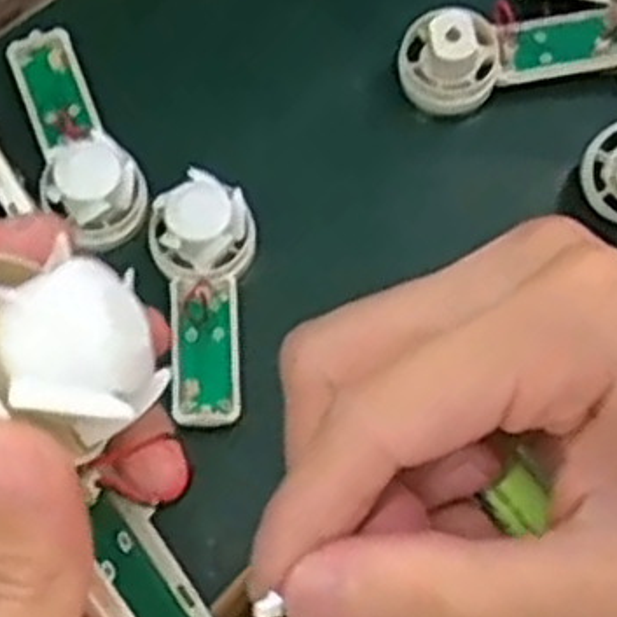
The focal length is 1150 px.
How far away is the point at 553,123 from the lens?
1.574 ft

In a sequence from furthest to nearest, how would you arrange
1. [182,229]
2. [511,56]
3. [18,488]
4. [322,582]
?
[511,56], [182,229], [322,582], [18,488]

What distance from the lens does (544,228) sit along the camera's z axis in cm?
21.0

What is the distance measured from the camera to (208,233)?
42.1 cm

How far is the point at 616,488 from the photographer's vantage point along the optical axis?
0.629ft

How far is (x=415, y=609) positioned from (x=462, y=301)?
0.183ft

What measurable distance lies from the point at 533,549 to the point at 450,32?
30.1 cm

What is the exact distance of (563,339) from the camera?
0.603 feet

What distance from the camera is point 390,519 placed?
0.21m

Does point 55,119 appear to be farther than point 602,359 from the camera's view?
Yes

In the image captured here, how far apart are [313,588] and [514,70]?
323mm

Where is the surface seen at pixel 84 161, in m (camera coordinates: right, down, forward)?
(-0.082, -0.054, 0.429)

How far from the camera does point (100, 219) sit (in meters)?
0.44

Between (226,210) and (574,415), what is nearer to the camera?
(574,415)

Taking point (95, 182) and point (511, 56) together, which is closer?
point (95, 182)

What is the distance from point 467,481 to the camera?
0.729ft

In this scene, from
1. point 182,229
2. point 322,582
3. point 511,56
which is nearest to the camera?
point 322,582

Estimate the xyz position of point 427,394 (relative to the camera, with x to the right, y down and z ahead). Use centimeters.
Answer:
(2.0, 1.4, 19.0)

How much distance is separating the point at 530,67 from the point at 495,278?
0.29m

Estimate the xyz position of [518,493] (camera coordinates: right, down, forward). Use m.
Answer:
(0.042, 0.037, 0.228)

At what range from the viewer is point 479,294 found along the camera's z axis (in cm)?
20.9
